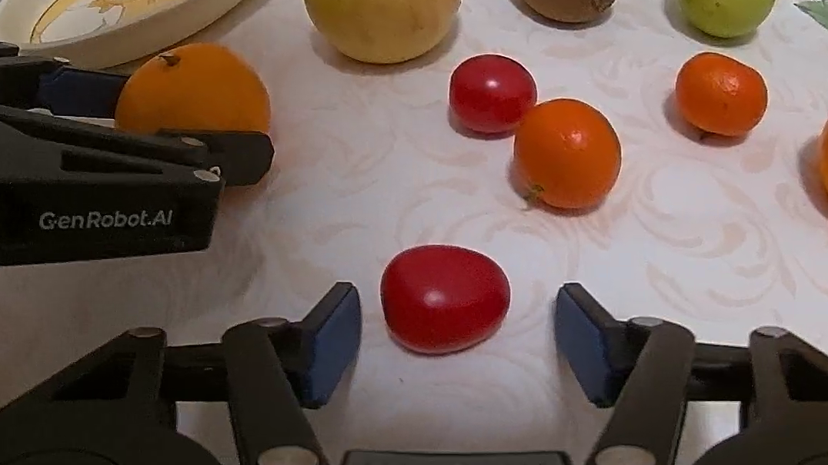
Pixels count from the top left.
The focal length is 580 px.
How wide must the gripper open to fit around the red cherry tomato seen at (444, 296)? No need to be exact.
~4 centimeters.
